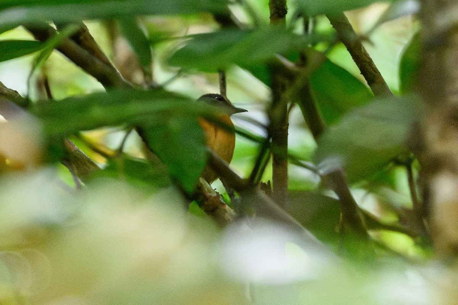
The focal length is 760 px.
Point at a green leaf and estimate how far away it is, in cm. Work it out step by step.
Location: (115, 110)
Endpoints: (32, 113), (219, 107)
Size in the image = sqrt((219 - 32)**2 + (113 - 107)**2) = 187 px
Real size ~ 13.3 cm
Distance from the camera = focal length * real size / size in the image = 760 * 13.3 / 187 = 54.1 cm
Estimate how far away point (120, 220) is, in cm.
51.3
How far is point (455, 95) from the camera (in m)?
0.54
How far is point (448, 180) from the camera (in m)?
0.53
